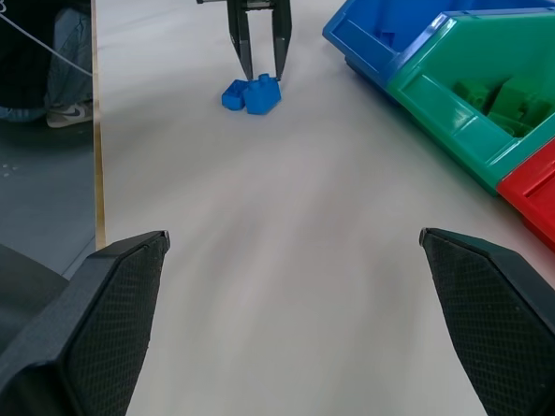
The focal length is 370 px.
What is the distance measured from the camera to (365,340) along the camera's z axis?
6.42 inches

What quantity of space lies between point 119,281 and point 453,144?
22.6cm

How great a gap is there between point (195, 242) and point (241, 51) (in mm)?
178

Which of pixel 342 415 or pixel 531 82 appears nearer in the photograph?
pixel 342 415

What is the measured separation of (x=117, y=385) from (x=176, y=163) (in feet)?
0.627

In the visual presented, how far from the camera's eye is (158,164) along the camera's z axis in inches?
9.56

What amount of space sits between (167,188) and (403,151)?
0.548 feet

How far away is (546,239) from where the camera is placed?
0.205 metres

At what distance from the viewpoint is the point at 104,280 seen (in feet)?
0.221

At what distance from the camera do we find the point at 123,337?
71 mm

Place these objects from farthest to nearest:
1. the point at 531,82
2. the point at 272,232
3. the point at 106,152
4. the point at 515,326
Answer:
1. the point at 531,82
2. the point at 106,152
3. the point at 272,232
4. the point at 515,326

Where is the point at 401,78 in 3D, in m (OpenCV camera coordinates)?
(0.091, -0.096, 0.273)

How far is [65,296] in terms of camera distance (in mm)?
63

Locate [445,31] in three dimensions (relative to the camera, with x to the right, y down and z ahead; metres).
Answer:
(0.119, -0.125, 0.259)

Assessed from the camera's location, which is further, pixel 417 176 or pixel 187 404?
pixel 417 176

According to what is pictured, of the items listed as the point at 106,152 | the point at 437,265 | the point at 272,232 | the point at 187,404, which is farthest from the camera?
the point at 106,152

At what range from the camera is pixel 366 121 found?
29.6cm

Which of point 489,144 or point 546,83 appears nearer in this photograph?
point 489,144

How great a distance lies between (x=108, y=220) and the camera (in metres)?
0.204

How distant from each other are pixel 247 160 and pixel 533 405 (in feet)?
0.695

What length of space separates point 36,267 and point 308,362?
34.5 centimetres

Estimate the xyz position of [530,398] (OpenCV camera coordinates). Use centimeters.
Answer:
(4.3, 3.2, 6.2)

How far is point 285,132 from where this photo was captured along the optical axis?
27.9cm
